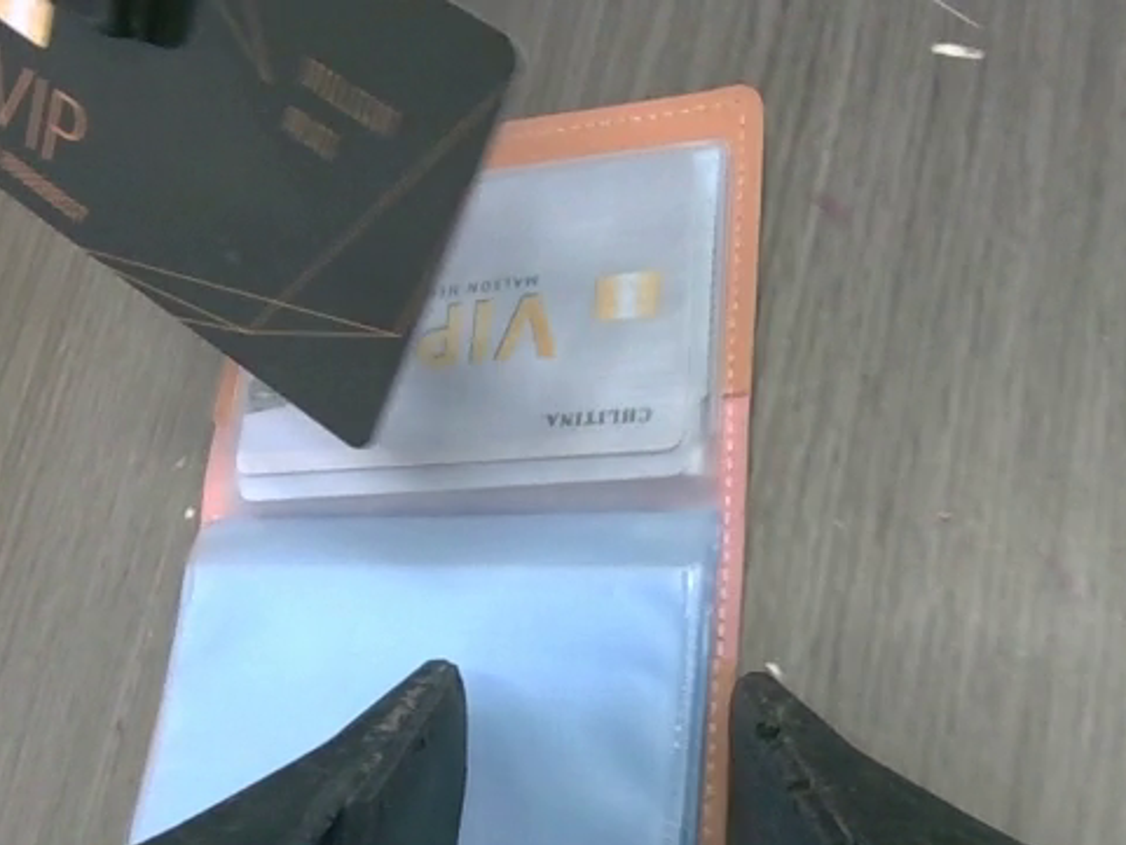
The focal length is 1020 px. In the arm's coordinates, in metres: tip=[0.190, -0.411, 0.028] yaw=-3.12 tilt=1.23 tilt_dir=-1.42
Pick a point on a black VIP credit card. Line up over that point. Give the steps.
Black VIP credit card: pixel (251, 162)
Going straight down, the gripper lands at: (607, 695)
Gap right in the picture: about -0.025 m
Gap up in the picture: about 0.057 m
Picture right, in the arm's axes = (cos(yaw), sin(yaw)) = (cos(-3.12), sin(-3.12)) = (-1.000, -0.022)
Picture up, in the arm's axes = (-sin(yaw), cos(yaw)) = (0.022, -1.000)
Move = gap right * picture right + gap up * picture up = -0.025 * (-1.000, -0.022) + 0.057 * (0.022, -1.000) = (0.026, -0.056) m
Goal = tip + move = (0.190, -0.411) + (0.026, -0.056) = (0.216, -0.467) m
Distance to move = sqrt(0.026^2 + (-0.056)^2) = 0.062 m
Already lined up (within 0.02 m)? 0.062 >= 0.02, so no
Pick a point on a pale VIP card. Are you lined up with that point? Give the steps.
Pale VIP card: pixel (560, 368)
Going straight down, the gripper lands at: (607, 695)
Gap right in the picture: about -0.006 m
Gap up in the picture: about 0.055 m
Picture right, in the arm's axes = (cos(yaw), sin(yaw)) = (cos(-3.12), sin(-3.12)) = (-1.000, -0.022)
Picture up, in the arm's axes = (-sin(yaw), cos(yaw)) = (0.022, -1.000)
Move = gap right * picture right + gap up * picture up = -0.006 * (-1.000, -0.022) + 0.055 * (0.022, -1.000) = (0.007, -0.055) m
Goal = tip + move = (0.190, -0.411) + (0.007, -0.055) = (0.197, -0.466) m
Distance to move = sqrt(0.007^2 + (-0.055)^2) = 0.055 m
Lined up (within 0.02 m)? 0.055 >= 0.02, so no
